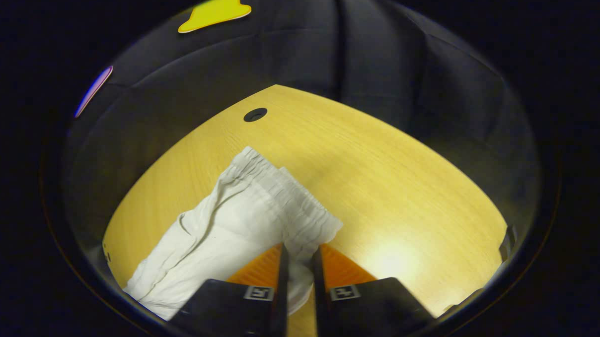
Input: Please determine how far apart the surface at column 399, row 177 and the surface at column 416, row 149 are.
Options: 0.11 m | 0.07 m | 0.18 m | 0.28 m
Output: 0.07 m
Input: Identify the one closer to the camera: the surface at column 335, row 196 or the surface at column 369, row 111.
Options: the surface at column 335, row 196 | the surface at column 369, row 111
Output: the surface at column 335, row 196
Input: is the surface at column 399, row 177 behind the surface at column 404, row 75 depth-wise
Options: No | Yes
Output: No
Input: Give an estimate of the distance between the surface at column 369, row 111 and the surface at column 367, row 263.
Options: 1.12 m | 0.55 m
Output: 0.55 m
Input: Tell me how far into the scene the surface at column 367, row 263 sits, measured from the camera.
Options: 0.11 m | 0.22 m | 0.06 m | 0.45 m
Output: 0.11 m
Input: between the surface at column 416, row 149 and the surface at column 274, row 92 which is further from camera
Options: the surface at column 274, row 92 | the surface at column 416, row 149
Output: the surface at column 274, row 92
